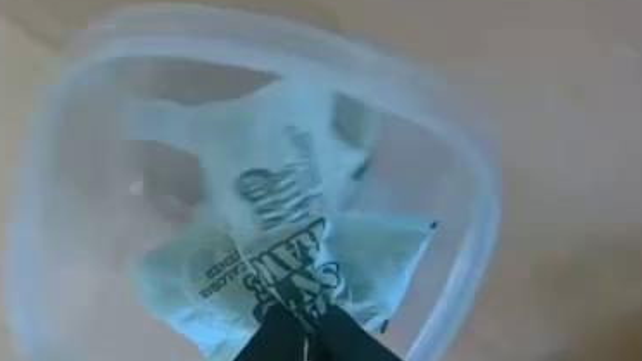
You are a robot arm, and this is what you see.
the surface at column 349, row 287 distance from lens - 10.8cm
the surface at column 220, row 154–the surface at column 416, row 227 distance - 4.4cm
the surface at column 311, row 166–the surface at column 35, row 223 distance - 9.3cm
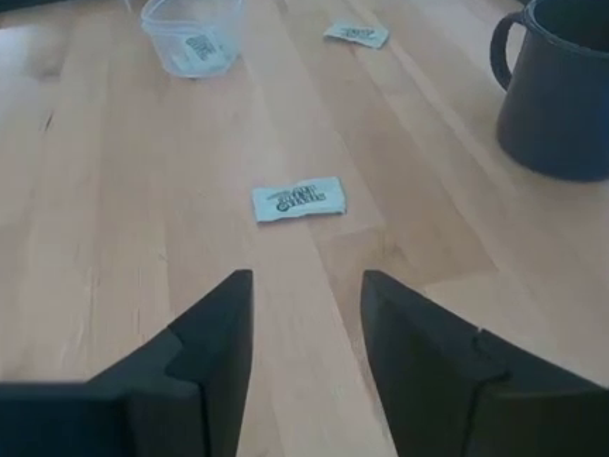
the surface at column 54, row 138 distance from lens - 37.0cm
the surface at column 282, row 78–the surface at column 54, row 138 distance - 20.6cm
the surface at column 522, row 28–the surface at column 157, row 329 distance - 43.8cm
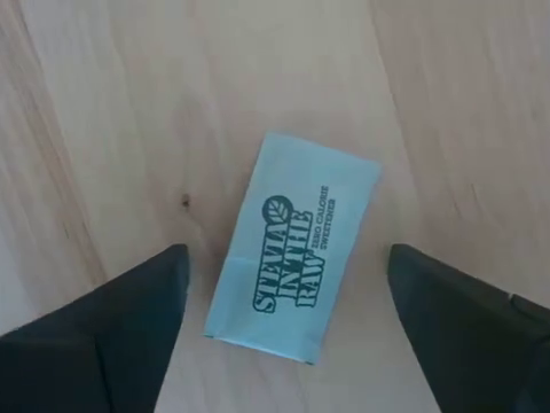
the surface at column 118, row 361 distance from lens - 6.4cm
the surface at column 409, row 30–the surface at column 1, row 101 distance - 10.5cm
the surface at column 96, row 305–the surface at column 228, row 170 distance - 4.6cm
